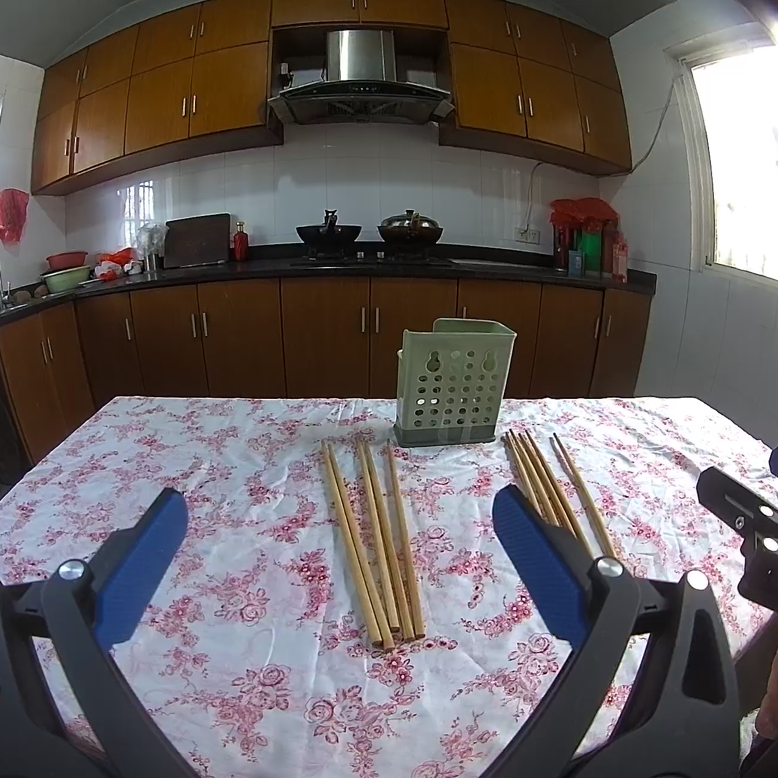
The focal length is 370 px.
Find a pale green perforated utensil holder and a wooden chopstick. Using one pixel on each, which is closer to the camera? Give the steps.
Pale green perforated utensil holder: at (452, 370), depth ≈ 39.4 cm
Wooden chopstick: at (396, 486), depth ≈ 35.2 cm
Comparison: 35.2 < 39.4
Answer: wooden chopstick
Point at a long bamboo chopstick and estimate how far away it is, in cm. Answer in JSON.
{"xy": [405, 622], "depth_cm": 20.9}
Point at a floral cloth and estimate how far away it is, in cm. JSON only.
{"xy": [249, 657], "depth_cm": 18.5}
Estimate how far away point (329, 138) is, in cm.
169.8
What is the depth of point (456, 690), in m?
0.16
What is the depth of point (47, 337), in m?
1.31
